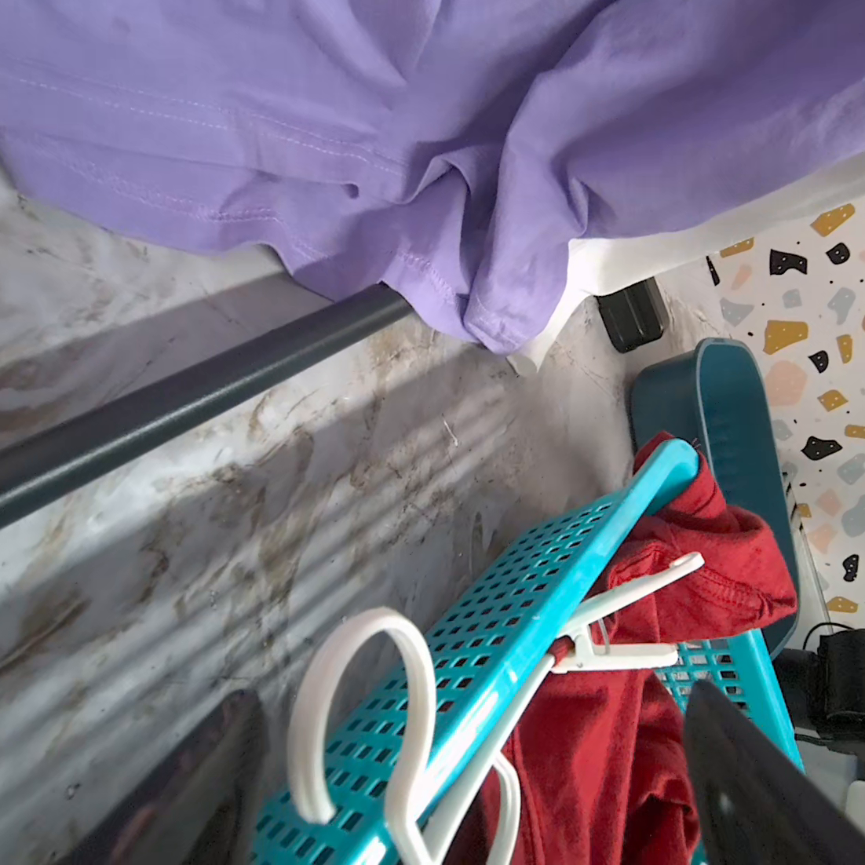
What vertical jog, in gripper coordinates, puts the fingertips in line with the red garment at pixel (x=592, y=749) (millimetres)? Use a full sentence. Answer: The gripper's vertical error to the red garment at pixel (x=592, y=749), expressed in its own frame, is 129 millimetres down.
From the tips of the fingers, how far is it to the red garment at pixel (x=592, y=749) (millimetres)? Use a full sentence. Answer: The red garment at pixel (x=592, y=749) is located 158 millimetres from the end effector's fingertips.
